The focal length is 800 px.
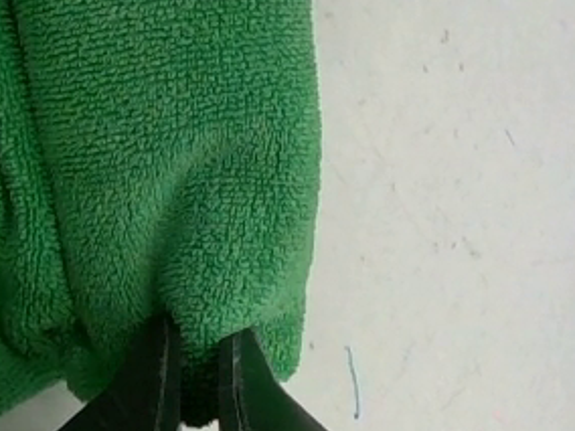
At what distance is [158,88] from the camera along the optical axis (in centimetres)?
13.7

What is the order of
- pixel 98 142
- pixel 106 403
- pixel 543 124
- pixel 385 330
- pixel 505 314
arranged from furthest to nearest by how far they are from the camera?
pixel 543 124
pixel 505 314
pixel 385 330
pixel 98 142
pixel 106 403

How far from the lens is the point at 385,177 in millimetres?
271

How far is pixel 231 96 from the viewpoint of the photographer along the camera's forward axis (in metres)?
0.14

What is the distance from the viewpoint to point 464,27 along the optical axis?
317mm

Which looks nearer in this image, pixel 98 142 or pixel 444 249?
pixel 98 142

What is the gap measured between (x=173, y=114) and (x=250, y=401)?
0.185 feet

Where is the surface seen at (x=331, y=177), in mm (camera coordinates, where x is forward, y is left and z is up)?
(247, -13, 12)

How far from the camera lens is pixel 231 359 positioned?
12.1cm

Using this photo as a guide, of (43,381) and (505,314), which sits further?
(505,314)

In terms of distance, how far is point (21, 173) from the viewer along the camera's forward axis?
14.2 cm

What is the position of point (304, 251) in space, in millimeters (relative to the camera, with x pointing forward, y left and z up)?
(148, -3, -7)

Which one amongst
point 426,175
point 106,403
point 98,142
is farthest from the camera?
point 426,175

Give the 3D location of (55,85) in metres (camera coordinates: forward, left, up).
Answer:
(0.139, 0.041, 0.023)

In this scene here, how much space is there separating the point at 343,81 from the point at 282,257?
124 millimetres

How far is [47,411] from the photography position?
0.540ft

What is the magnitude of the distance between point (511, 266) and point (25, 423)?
0.24 m

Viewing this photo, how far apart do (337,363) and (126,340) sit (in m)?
0.12

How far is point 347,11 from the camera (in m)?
0.26

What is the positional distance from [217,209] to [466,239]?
19.5 cm

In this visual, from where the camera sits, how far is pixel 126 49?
0.14 metres
